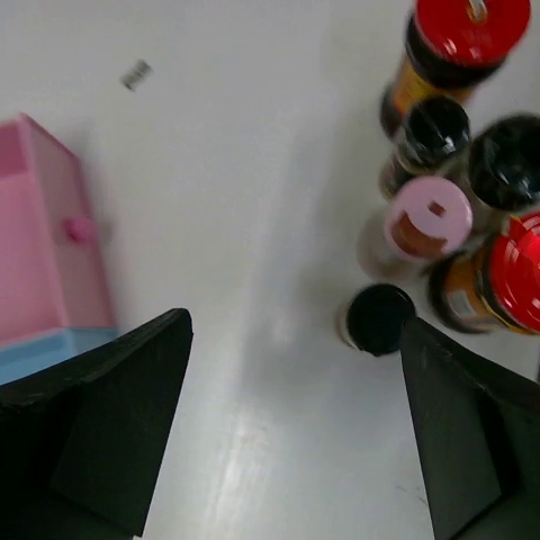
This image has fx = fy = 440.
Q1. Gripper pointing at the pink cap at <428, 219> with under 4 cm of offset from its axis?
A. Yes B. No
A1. B

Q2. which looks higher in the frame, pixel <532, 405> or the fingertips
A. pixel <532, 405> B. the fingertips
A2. B

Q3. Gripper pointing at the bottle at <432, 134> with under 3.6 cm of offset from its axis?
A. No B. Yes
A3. A

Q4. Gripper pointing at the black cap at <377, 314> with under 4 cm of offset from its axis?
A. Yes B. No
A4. B

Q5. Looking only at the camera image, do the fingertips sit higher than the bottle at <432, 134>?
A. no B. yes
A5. A

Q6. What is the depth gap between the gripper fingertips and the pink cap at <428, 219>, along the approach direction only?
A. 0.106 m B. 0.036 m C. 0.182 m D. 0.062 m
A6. A

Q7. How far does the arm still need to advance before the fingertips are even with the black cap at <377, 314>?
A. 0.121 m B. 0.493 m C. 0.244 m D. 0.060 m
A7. D

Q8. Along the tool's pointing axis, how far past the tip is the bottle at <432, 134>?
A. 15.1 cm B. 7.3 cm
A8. A

